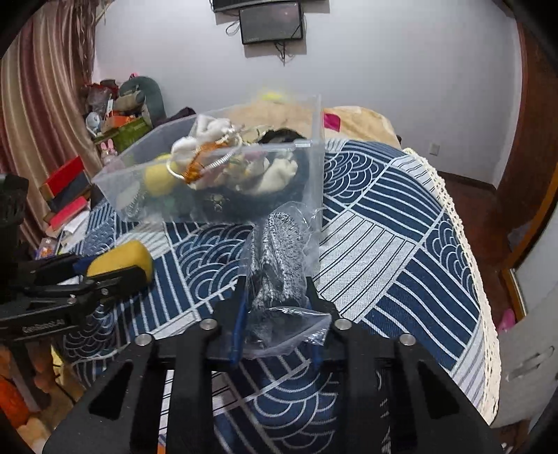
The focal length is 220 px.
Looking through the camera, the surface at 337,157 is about 24 centimetres away.
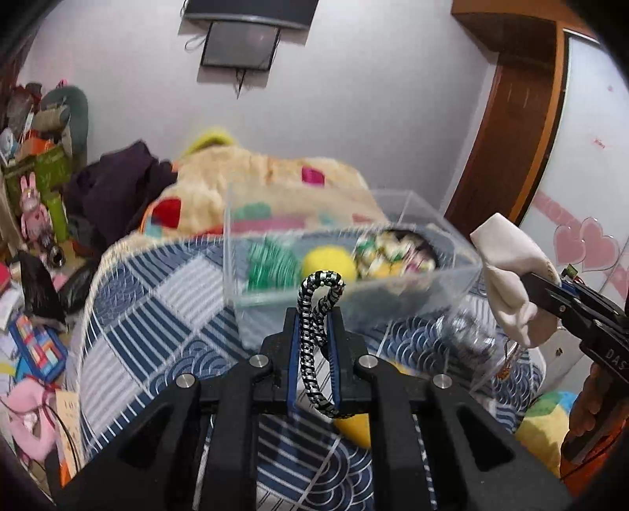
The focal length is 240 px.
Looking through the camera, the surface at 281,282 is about 21 centimetres away.
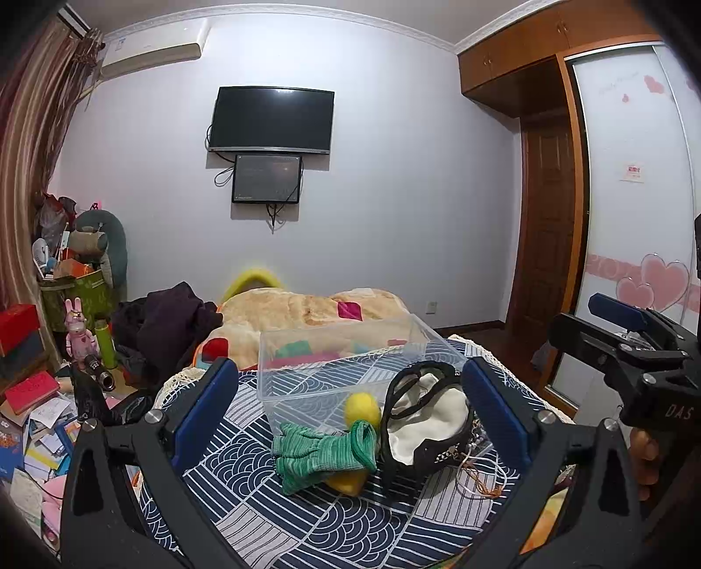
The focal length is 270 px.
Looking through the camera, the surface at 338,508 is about 19 centimetres away.
